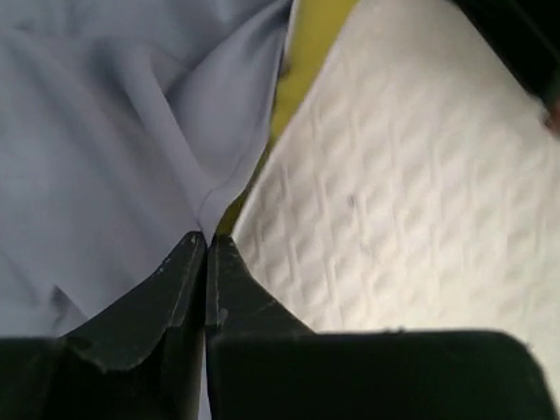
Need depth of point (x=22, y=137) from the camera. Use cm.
Approx. 26.7 cm.
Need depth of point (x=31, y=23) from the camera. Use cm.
Approx. 26.1 cm.
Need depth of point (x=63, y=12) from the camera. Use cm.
Approx. 26.3 cm.
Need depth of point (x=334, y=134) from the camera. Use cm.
Approx. 20.7 cm.
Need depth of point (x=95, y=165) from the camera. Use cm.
Approx. 27.2 cm.
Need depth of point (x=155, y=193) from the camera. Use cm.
Approx. 26.8 cm.
